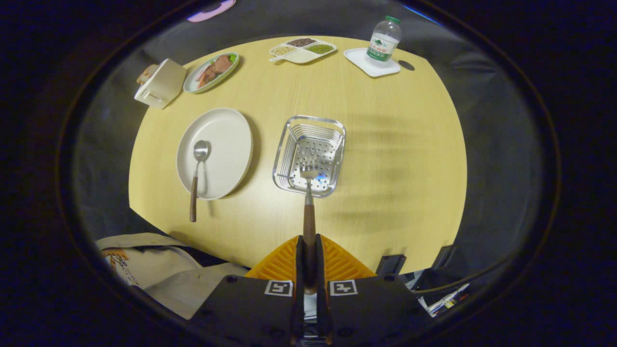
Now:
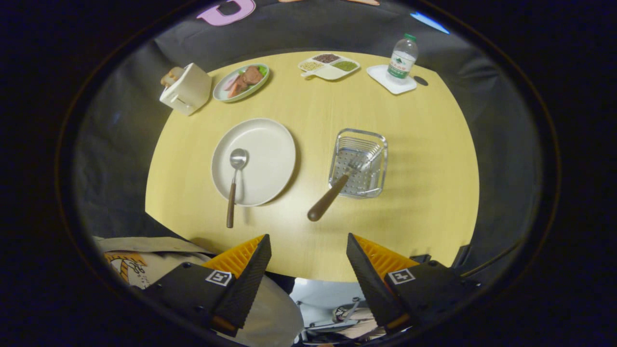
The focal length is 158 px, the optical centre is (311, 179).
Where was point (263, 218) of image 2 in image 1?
[226, 211]
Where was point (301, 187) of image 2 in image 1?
[262, 178]
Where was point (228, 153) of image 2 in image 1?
[192, 146]
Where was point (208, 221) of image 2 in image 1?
[179, 215]
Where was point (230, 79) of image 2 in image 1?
[201, 70]
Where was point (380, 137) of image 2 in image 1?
[337, 124]
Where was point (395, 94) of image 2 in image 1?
[374, 77]
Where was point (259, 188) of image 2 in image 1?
[219, 180]
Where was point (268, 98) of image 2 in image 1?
[235, 85]
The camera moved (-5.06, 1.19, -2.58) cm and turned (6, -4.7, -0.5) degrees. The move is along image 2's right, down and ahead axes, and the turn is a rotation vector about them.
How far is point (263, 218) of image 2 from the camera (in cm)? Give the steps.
Same point in image 1: (226, 211)
Lens distortion: too large to triangulate
Depth by eye ≈ 31.5 cm
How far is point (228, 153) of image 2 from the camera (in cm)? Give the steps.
Same point in image 1: (192, 146)
Lens distortion: too large to triangulate
Depth by eye ≈ 34.2 cm
